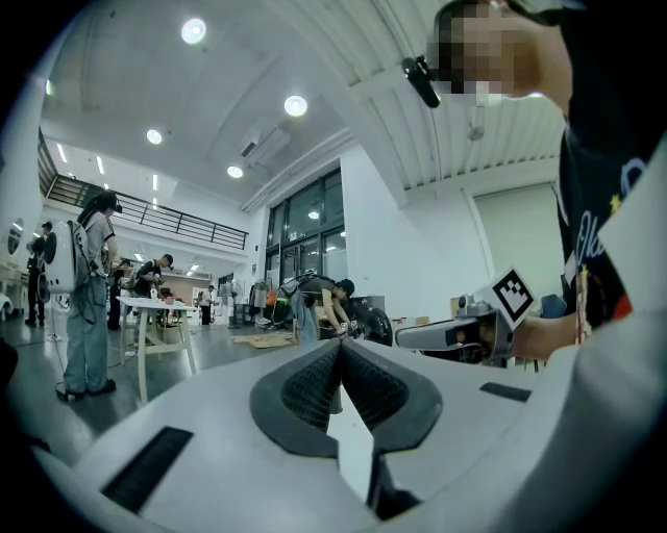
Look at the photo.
Which is farther from the spot the photo was taken from, pixel x=388, y=123 or pixel x=422, y=225? Format: JSON

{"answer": "pixel x=422, y=225"}

Which is farther from the spot the photo was taken from, pixel x=213, y=185 or pixel x=397, y=198? Format: JSON

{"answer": "pixel x=213, y=185"}

Which is farther from the spot the photo was taken from, pixel x=257, y=207 or pixel x=228, y=162? Format: JSON

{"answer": "pixel x=257, y=207"}

Find the depth of pixel x=248, y=247. Give it in cm. Format: JSON

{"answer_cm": 576}

Estimate the real-world distance between pixel x=213, y=185 and pixel x=257, y=207. Give it in cm. Format: JSON

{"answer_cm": 203}

